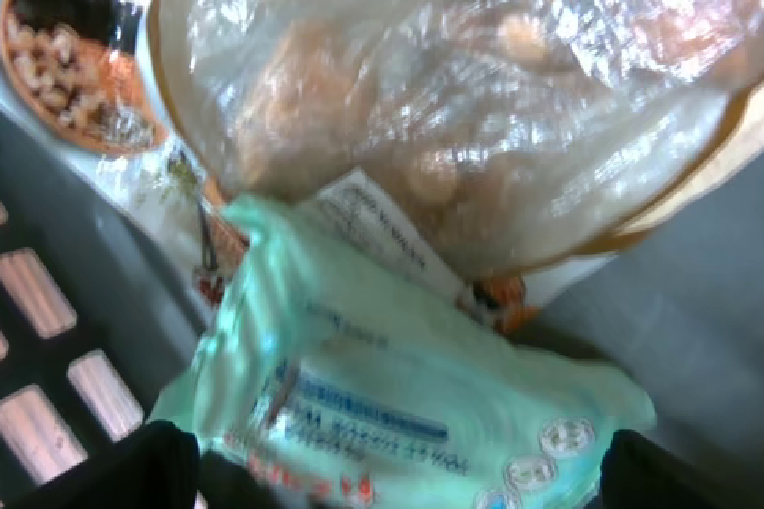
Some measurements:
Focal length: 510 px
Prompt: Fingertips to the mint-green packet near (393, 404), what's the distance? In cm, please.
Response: 1.6

